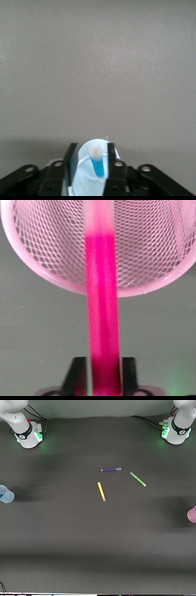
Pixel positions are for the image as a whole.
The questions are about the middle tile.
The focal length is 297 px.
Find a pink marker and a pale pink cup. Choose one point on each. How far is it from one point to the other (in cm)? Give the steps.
Pink marker: pixel (103, 303), depth ≈ 13.0 cm
Pale pink cup: pixel (37, 234), depth ≈ 15.0 cm
Difference across the image ≈ 4.8 cm
Depth difference = 15.0 - 13.0 = 2.0 cm
Distance = √(difference across the image² + depth difference²) = √(4.8² + 2.0²) = 5.2 cm
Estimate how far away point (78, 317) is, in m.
0.343
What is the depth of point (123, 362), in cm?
15.2
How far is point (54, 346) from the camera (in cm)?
39.5
